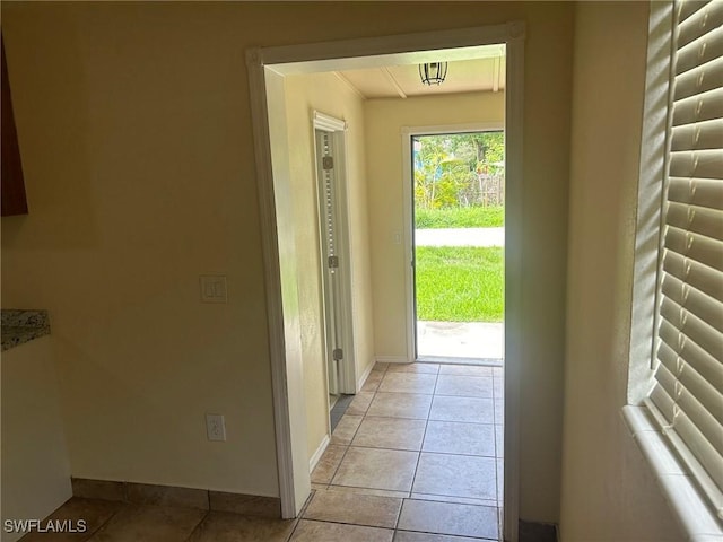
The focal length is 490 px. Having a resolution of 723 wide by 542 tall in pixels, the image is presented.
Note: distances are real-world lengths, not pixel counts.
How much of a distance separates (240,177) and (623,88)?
4.68 feet

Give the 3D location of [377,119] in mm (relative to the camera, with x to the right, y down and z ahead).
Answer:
(133, -1236, 3947)

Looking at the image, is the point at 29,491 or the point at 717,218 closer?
the point at 717,218

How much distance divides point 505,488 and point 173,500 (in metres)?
1.57

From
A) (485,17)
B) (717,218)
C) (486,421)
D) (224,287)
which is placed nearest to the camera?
(717,218)

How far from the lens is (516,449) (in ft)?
6.46

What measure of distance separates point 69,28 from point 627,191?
2214 millimetres

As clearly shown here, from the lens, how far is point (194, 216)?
2084 mm

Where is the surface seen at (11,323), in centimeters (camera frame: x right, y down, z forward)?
(-163, 25, 227)

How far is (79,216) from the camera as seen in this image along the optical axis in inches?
85.8

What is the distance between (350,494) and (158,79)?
211 cm

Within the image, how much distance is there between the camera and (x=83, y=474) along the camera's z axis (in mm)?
2436

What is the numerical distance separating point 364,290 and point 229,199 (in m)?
2.07

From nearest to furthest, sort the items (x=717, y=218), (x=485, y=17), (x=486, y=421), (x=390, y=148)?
1. (x=717, y=218)
2. (x=485, y=17)
3. (x=486, y=421)
4. (x=390, y=148)

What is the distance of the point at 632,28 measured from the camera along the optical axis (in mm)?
1037

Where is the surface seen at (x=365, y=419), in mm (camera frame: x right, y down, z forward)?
(26, 994, 3248)

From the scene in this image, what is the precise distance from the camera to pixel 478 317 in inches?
200

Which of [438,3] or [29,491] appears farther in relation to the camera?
[29,491]

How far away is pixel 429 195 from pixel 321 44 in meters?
2.54

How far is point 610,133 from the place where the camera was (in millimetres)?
1204

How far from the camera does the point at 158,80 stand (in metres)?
2.01

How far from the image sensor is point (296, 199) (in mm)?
2465
